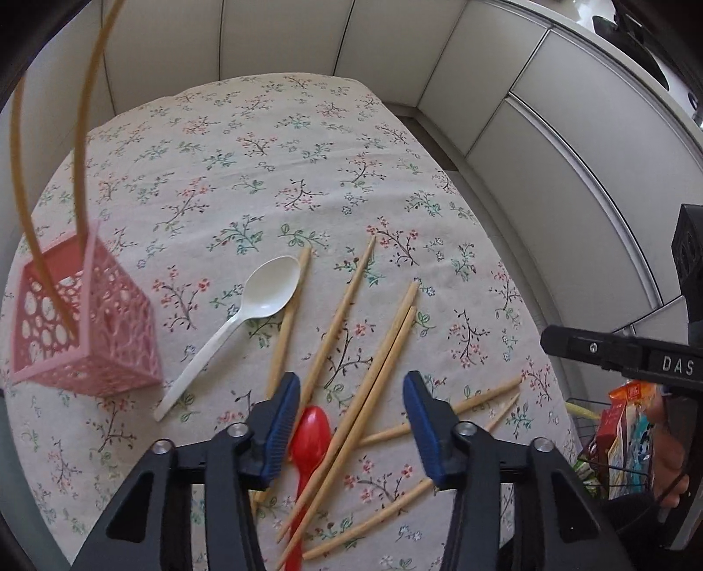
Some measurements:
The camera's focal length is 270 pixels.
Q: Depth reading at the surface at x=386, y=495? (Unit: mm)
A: 168 millimetres
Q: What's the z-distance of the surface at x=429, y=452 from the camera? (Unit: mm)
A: 73 millimetres
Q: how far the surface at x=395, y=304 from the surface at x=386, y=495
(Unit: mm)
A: 158 millimetres
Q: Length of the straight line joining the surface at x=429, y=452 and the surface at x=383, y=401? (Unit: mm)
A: 126 millimetres
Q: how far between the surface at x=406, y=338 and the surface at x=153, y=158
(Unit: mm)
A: 368 millimetres
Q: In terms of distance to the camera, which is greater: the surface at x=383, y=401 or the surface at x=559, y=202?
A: The surface at x=559, y=202
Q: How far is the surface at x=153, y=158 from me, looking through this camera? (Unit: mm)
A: 234 millimetres
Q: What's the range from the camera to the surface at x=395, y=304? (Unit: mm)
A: 231 millimetres
